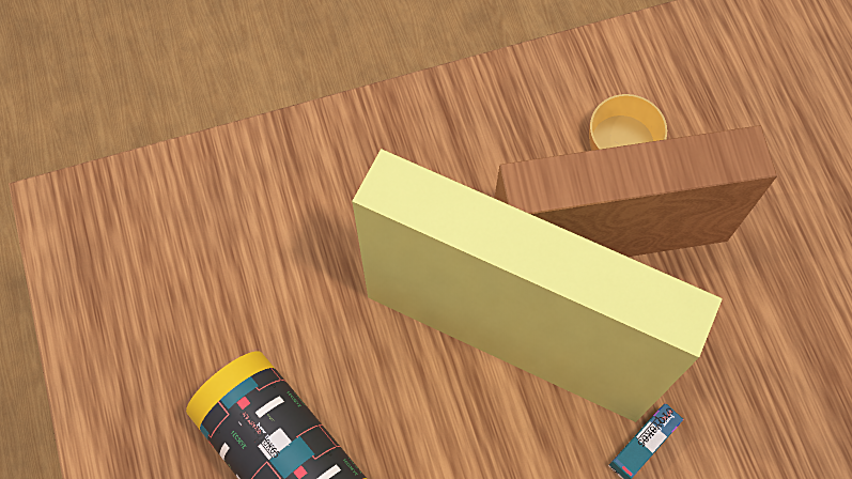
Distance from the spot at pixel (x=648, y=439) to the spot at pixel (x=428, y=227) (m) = 0.233
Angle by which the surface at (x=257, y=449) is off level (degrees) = 20
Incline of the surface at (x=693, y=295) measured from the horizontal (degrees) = 0
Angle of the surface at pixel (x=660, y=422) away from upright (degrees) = 90
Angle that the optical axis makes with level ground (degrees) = 69
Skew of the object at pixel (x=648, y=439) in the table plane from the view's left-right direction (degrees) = 46
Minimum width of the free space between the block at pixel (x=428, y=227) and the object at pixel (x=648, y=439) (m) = 0.005
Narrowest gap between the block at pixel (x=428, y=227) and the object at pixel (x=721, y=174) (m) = 0.018
